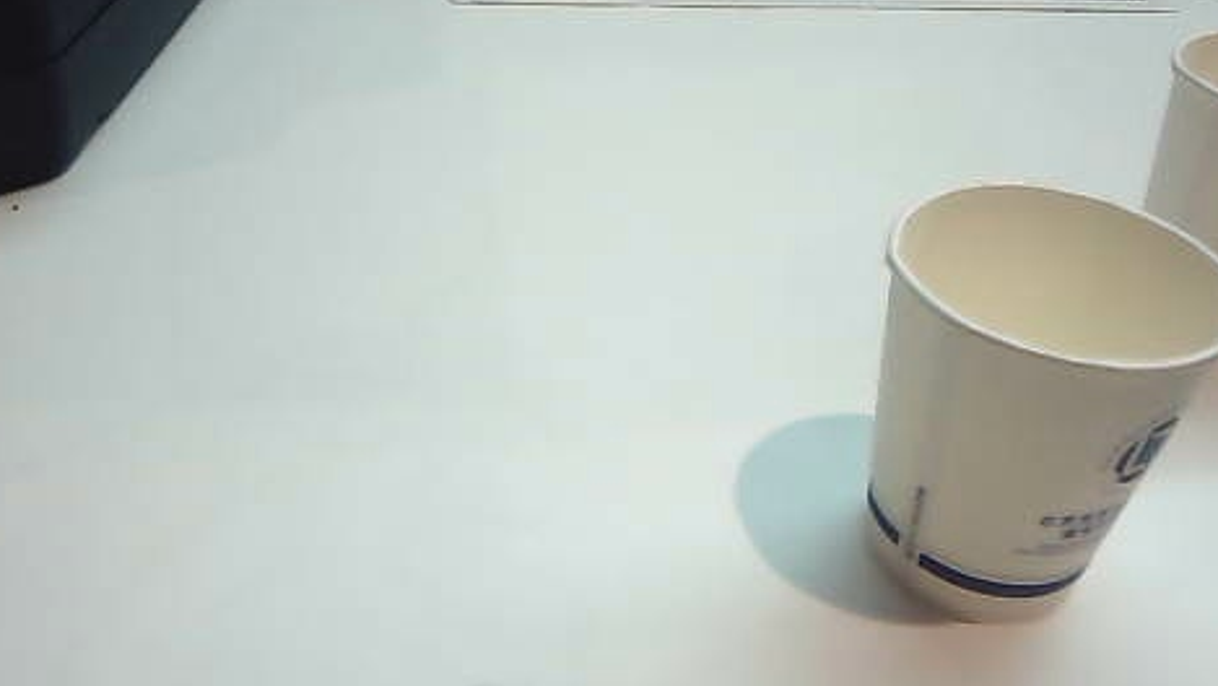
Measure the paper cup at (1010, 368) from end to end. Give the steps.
True size ≈ 10.2 cm
Endpoints: (882, 560), (1119, 206)
Size in the image = √((1119 - 882)² + (560 - 206)²) = 426 px
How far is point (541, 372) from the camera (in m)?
0.348
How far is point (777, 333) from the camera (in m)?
0.373
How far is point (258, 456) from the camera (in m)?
0.311
